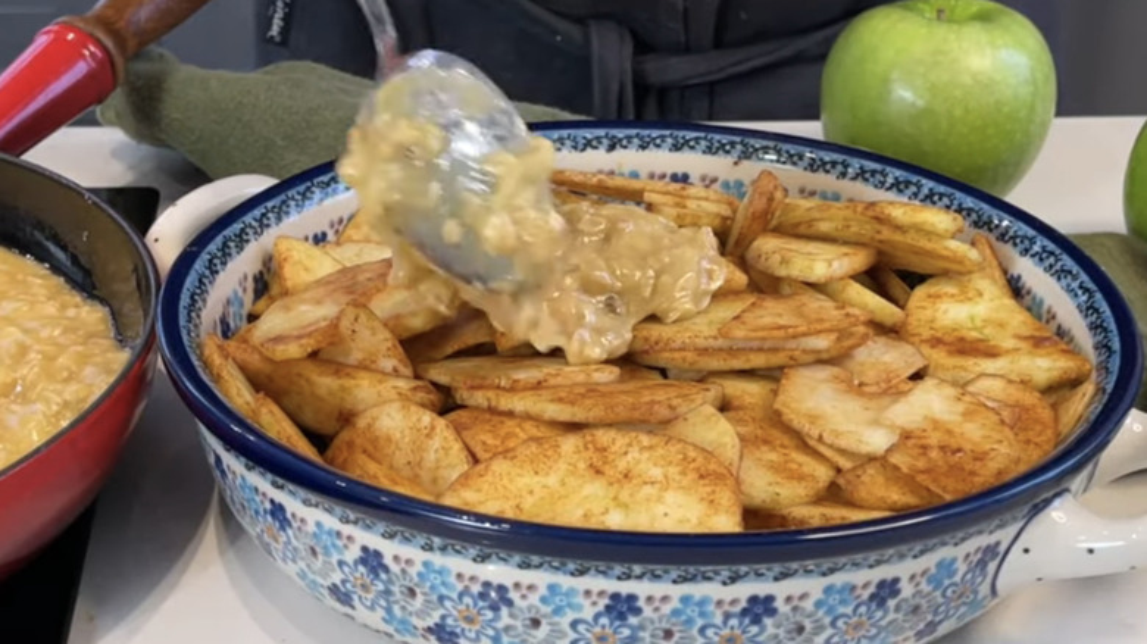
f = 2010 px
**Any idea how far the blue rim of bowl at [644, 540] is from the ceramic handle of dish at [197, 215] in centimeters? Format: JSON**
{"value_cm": 28.3}

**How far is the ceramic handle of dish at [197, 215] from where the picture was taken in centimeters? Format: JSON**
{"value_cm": 74.4}

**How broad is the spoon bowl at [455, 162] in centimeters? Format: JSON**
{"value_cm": 5.3}

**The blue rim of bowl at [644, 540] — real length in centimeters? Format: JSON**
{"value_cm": 24.9}

